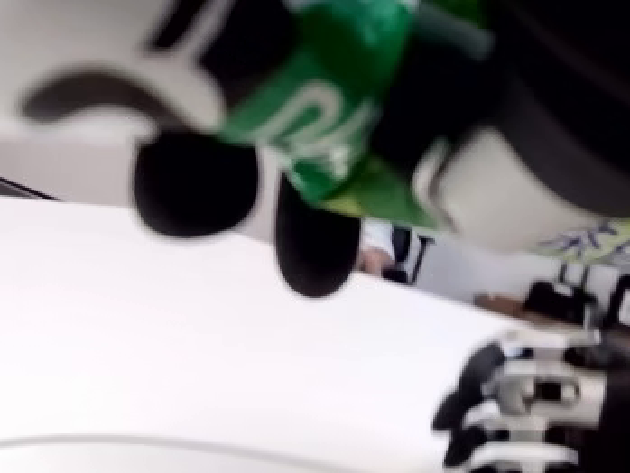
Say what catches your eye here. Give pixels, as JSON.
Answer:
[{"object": "green tube", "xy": [322, 105]}]

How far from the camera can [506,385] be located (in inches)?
9.95

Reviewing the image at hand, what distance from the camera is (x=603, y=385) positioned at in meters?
0.232

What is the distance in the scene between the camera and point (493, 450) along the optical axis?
0.840ft

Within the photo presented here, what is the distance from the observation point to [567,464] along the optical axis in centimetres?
23.8

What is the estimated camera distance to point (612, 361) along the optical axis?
23.8 cm
